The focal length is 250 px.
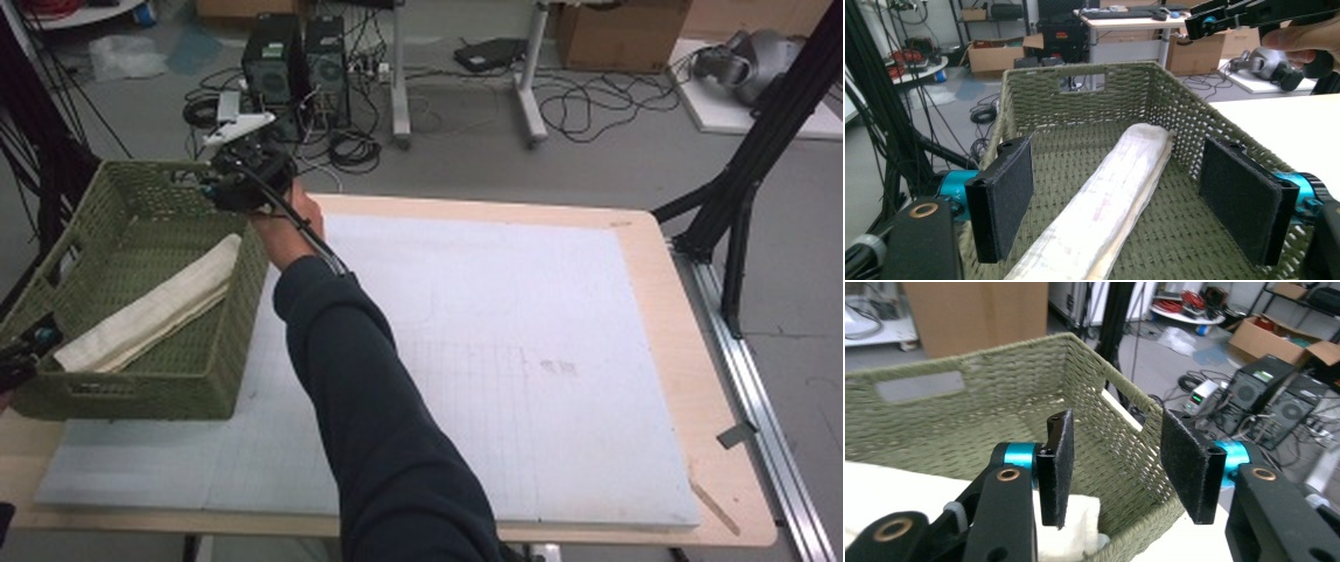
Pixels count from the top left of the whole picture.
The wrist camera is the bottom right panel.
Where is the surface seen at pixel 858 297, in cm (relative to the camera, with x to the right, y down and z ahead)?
(-127.6, -67.7, 138.2)

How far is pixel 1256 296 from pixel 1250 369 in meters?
1.60

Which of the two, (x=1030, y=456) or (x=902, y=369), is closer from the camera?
(x=1030, y=456)

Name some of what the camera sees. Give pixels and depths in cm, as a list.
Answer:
- basket (961, 416): 33.2 cm
- towel (1079, 521): 23.6 cm

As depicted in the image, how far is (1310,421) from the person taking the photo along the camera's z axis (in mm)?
1607

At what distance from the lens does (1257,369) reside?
50.67 inches

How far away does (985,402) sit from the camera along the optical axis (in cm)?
33.8

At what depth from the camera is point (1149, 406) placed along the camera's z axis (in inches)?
10.38

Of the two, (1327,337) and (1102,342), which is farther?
(1327,337)

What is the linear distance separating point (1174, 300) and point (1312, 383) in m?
1.50

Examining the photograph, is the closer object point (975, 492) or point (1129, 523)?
point (975, 492)

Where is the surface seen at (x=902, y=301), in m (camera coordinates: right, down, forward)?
(-1.094, -0.695, 1.453)

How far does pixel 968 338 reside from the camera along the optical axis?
1.42 meters

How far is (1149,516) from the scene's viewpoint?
169 millimetres

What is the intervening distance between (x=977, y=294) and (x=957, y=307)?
0.395 feet

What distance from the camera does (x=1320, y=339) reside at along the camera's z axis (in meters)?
2.05

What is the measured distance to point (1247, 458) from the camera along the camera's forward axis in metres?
0.08

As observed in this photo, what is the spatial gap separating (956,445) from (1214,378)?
77.85 inches
